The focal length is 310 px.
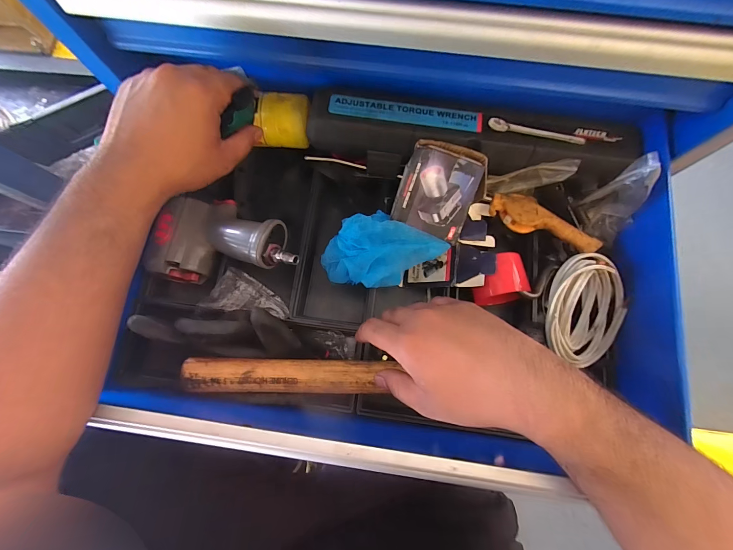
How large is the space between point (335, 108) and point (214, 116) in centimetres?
14.8

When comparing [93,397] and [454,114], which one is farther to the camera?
[454,114]

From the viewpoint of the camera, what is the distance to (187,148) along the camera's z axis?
255 mm

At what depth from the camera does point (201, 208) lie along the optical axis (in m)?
0.381

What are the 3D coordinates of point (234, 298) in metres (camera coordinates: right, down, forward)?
(-0.160, 0.029, 0.378)

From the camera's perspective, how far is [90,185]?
0.225 m

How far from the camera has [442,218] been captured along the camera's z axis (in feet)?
1.050

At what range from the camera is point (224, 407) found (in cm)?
33.1

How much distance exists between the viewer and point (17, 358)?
197 mm

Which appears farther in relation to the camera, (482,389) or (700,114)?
(700,114)

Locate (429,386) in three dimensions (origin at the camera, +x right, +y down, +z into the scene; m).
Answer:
(0.044, 0.077, 0.217)

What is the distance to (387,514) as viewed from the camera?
34.3 cm

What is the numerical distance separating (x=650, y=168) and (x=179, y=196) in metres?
0.505

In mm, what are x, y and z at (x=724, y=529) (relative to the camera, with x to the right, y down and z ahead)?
(199, 141, 174)

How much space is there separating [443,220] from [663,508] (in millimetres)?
253

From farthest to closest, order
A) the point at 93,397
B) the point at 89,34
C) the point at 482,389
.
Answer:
the point at 89,34, the point at 93,397, the point at 482,389

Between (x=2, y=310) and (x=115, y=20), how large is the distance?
0.970 ft

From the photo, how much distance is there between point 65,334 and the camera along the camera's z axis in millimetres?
219

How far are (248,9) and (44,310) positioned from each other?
368 mm

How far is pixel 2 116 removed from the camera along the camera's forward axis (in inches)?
32.85

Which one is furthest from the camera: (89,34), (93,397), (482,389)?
(89,34)

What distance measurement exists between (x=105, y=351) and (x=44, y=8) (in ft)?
0.973
